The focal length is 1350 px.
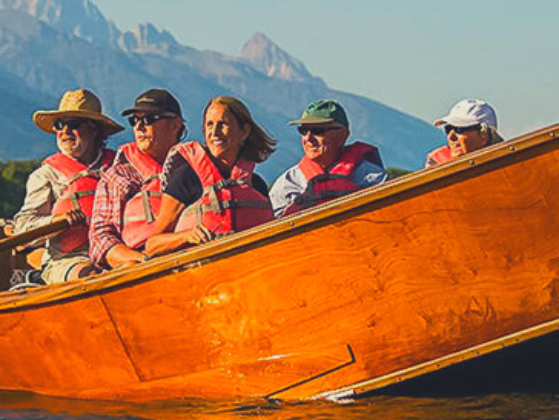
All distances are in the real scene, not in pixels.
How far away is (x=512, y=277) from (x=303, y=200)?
199 centimetres

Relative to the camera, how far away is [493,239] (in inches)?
293

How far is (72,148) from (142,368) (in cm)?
226

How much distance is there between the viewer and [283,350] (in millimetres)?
7961

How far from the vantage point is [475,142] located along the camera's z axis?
8901mm

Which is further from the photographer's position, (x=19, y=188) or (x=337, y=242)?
(x=19, y=188)

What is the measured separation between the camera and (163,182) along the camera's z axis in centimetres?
863

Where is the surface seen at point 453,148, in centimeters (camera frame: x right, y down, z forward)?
(116, -41, 906)

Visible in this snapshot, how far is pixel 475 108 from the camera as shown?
8935mm

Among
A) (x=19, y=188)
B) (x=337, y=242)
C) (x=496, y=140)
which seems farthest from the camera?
(x=19, y=188)

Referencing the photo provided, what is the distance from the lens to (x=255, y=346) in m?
8.01

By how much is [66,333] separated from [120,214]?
2.95ft

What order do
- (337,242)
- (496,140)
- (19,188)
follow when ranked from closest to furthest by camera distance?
(337,242) → (496,140) → (19,188)

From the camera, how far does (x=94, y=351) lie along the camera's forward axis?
867cm

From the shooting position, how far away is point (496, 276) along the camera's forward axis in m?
7.52

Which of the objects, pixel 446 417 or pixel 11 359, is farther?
pixel 11 359

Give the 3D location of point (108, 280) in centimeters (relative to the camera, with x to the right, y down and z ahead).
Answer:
(-104, 43, 817)

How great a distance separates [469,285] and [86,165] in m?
3.66

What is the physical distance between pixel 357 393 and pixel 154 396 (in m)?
1.37

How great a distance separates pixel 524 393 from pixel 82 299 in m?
2.75

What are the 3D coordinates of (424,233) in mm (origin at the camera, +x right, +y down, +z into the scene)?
(797, 126, 7449)

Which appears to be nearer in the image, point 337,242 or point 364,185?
point 337,242

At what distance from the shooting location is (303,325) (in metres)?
7.85
